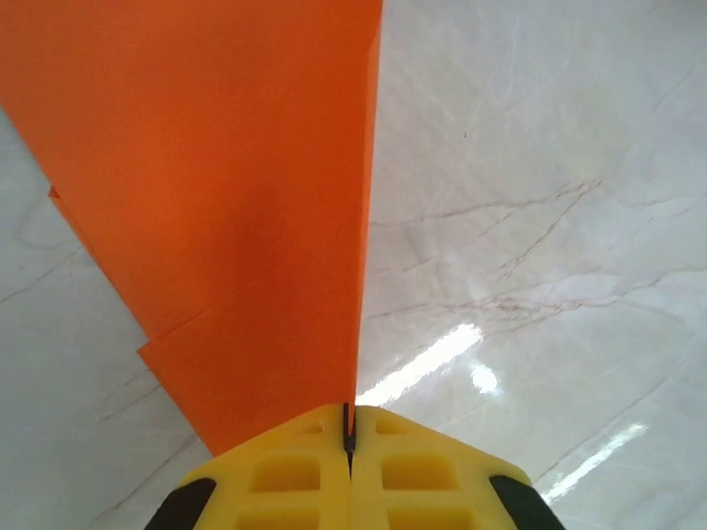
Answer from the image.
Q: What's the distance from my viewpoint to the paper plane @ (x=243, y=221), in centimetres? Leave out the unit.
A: 10.1
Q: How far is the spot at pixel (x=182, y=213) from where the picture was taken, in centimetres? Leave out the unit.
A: 9.7
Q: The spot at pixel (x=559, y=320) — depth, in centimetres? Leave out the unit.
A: 12.9
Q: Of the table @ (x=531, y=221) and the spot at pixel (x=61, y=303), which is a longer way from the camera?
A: table @ (x=531, y=221)
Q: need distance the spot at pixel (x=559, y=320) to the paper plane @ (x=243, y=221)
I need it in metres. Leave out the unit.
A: 0.096
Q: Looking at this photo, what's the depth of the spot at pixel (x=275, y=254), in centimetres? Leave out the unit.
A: 10.4
